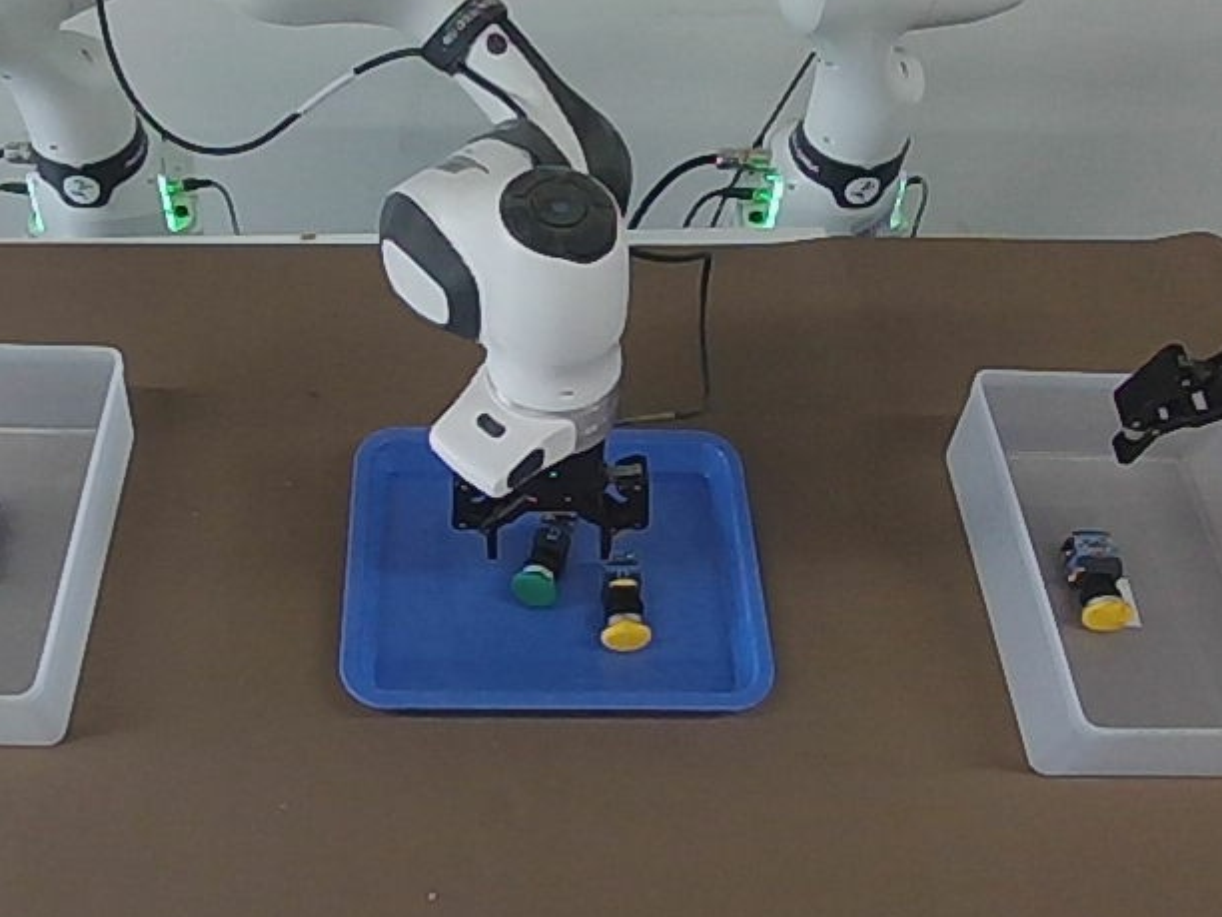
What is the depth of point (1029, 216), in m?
2.111
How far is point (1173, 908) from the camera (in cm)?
86.7
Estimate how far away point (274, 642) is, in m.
0.976
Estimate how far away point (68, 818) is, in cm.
88.8
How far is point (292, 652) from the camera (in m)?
0.972
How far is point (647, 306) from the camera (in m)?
1.204
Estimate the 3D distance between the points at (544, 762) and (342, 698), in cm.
16.2
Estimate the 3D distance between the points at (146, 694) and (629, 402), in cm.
49.7
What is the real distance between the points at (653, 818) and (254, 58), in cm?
131.4
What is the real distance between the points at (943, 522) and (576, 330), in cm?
48.7
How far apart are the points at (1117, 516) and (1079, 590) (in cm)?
10.6
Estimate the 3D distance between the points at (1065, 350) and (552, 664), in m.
0.607
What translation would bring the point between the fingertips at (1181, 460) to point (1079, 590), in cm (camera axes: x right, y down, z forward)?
0.1, 10.3, 14.5
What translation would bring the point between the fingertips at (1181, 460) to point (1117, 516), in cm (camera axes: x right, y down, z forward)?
6.4, 4.5, 20.7
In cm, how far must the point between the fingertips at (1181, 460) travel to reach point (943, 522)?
22.3
